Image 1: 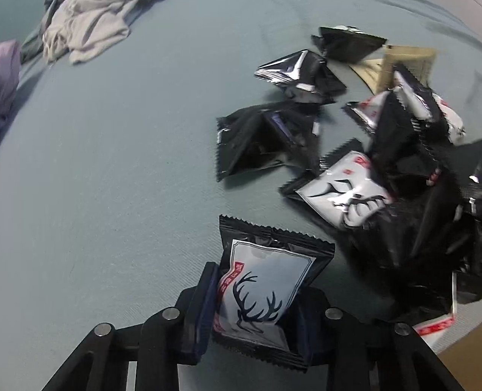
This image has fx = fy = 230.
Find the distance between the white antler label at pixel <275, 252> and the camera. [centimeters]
9.9 cm
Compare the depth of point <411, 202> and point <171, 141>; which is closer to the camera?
point <411, 202>
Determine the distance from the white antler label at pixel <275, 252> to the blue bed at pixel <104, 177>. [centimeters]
14.7 cm
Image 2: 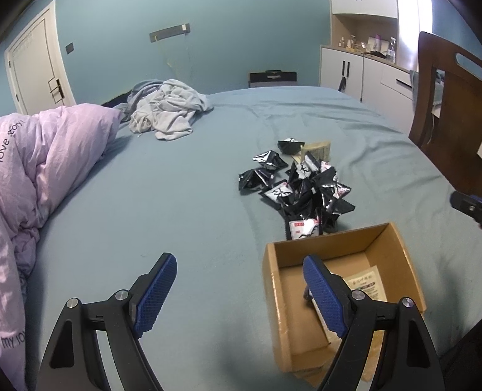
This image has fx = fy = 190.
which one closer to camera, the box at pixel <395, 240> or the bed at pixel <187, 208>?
the box
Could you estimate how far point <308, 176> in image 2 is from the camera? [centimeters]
35.2 cm
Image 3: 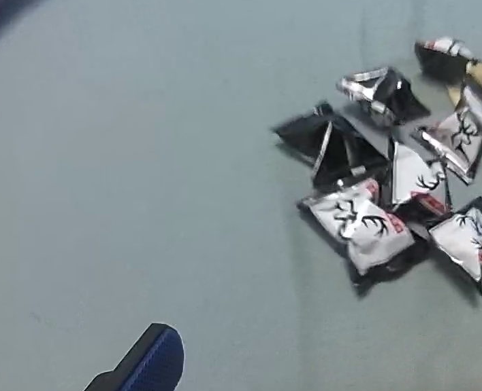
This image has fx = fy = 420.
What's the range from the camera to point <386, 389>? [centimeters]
20.8 cm
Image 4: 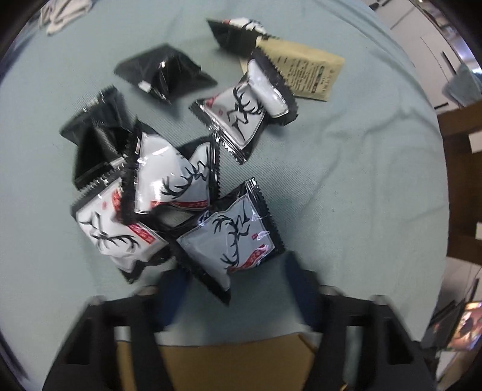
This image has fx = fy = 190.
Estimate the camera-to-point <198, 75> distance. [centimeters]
10.5 cm
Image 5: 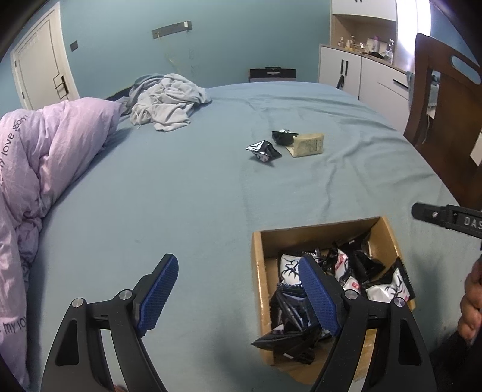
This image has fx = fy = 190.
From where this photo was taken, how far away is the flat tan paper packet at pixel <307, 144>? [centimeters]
36.1 cm
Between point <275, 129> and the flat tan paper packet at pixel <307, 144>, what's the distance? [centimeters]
12.7 cm
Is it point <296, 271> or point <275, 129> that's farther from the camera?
point <275, 129>
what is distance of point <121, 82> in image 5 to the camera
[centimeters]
118.8 cm
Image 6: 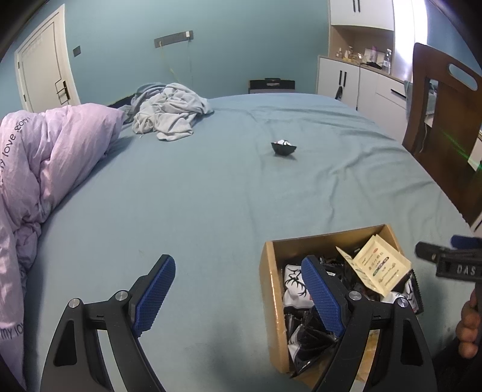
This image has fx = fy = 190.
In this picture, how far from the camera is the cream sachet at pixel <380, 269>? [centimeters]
16.5 cm
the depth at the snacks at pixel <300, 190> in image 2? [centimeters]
27.6 cm
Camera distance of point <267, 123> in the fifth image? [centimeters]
47.7 cm
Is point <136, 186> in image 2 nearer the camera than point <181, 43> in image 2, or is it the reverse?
point <136, 186> in image 2
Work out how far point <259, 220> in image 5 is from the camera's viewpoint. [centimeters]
28.6 cm
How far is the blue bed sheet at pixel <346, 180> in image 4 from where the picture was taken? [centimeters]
13.9 cm
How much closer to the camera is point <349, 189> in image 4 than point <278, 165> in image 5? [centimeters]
22.1 cm
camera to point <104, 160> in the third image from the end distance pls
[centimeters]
8.2 cm
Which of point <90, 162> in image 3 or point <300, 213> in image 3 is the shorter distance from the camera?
point <300, 213> in image 3
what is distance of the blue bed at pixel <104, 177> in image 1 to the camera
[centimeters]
16.5 cm
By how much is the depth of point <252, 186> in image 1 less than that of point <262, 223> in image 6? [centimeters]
15.0 cm
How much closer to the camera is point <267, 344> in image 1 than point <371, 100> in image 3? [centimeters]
19.1 cm
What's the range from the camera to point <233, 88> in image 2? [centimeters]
155.2 cm
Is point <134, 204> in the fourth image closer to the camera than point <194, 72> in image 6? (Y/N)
Y
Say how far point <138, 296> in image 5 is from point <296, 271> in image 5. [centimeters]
15.9 cm
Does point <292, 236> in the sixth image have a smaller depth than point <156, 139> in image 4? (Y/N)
N
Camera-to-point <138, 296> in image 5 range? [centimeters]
6.9 cm
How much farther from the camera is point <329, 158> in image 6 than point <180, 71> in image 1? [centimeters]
20.7 cm
